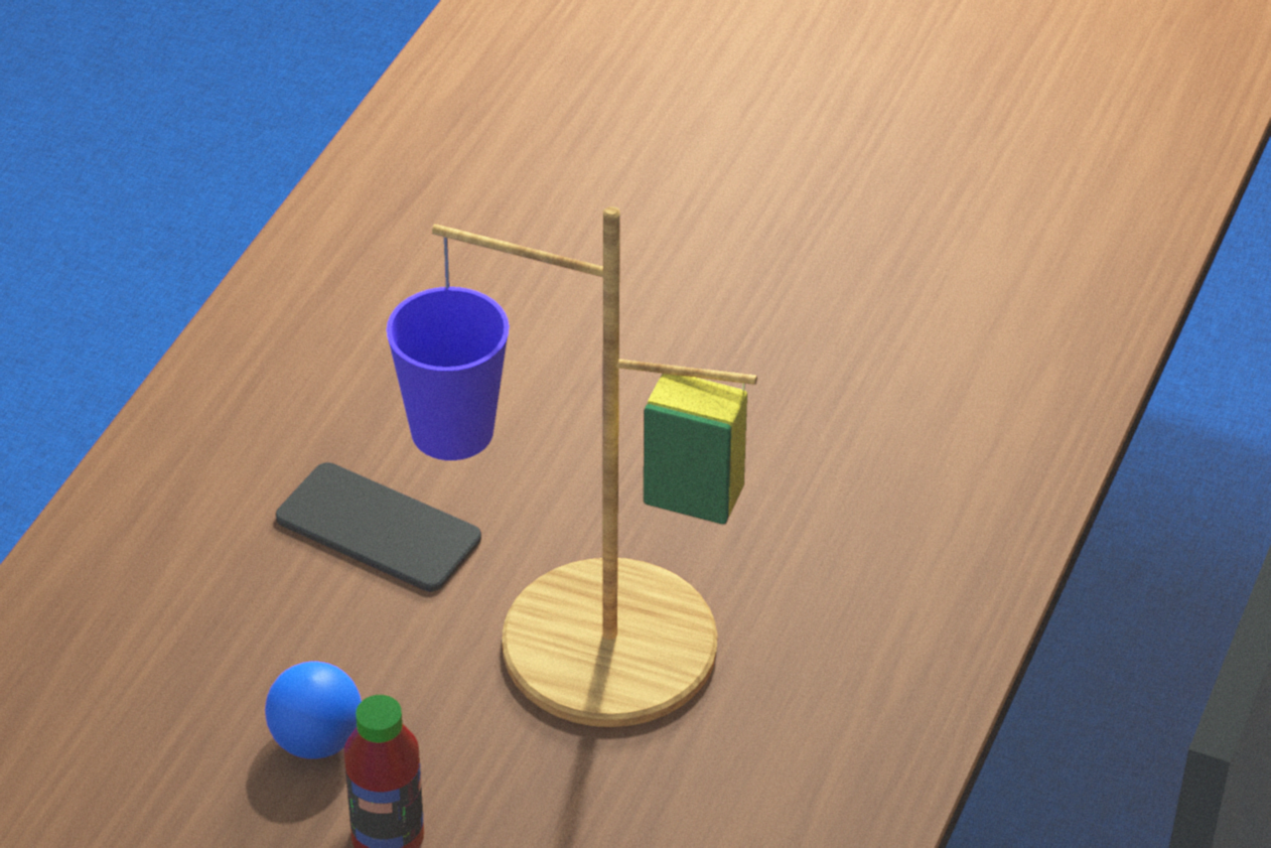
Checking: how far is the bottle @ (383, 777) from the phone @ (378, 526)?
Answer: 1.0 feet
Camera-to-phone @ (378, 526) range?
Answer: 7.8 feet
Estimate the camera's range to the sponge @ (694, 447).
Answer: 6.8 feet
